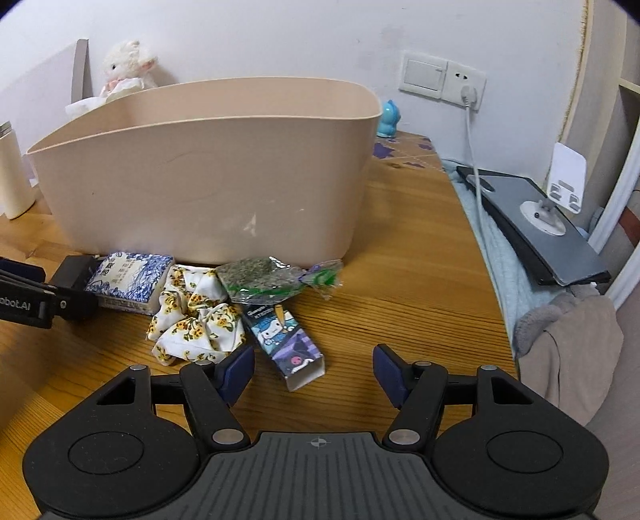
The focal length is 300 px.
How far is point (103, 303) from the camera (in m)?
0.176
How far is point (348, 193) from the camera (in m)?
0.179
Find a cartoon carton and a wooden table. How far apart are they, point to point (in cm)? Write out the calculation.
Cartoon carton: pixel (286, 344), depth ≈ 15.6 cm
Wooden table: pixel (400, 260), depth ≈ 24.7 cm
Difference across the image ≈ 10.0 cm
Depth difference = 24.7 - 15.6 = 9.1 cm
Distance = √(difference across the image² + depth difference²) = √(10.0² + 9.1²) = 13.5 cm
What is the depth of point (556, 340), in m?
0.285
